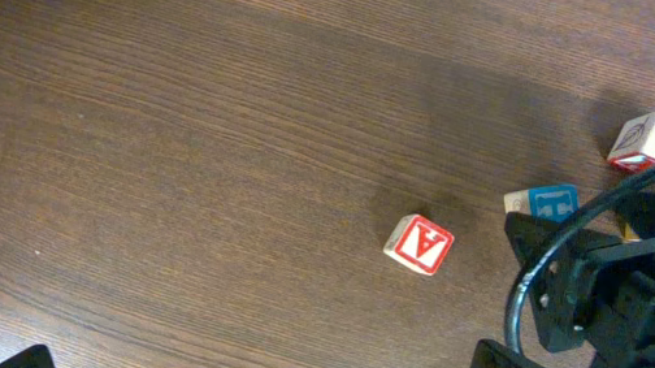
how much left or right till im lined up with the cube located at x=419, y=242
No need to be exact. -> Maybe 10 cm to the right.
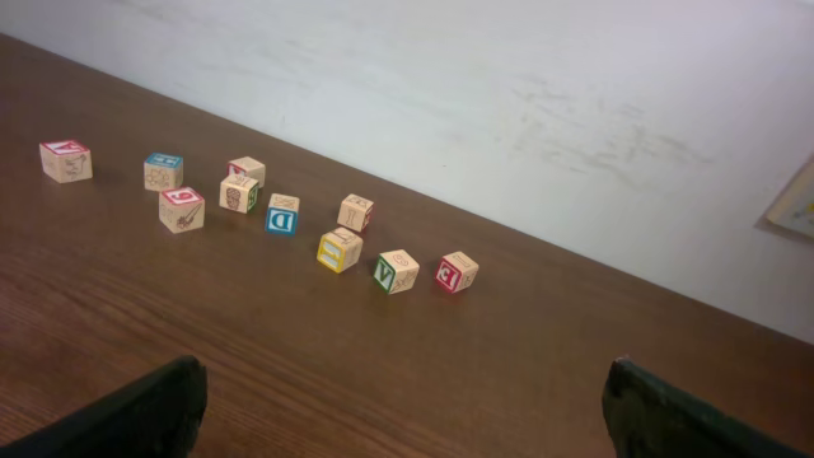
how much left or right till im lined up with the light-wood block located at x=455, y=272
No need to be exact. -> Maybe 5 cm to the right.
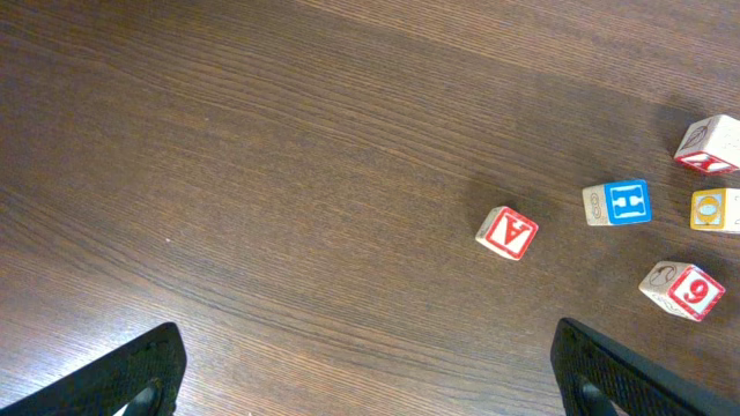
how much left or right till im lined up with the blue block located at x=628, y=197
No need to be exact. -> Maybe 19 cm to the right.
